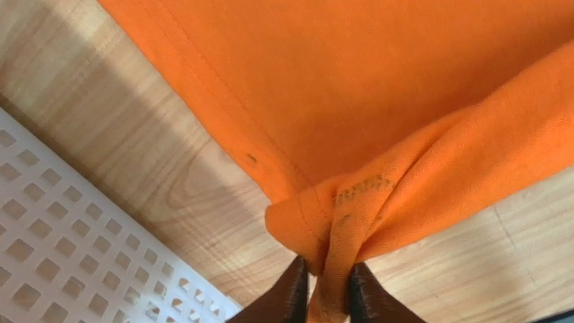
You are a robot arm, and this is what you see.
is the cloth at 398,91 right of my fingertips? Write 1 for yes and 0 for no. Answer: 1
Pretend the robot grabs the white basket at 35,265 and brings it to the cloth at 398,91. Does the gripper carry it left or right in the frame? Answer: right
In the image, going from the cloth at 398,91 to the white basket at 35,265, is the direction up or down? Answer: down
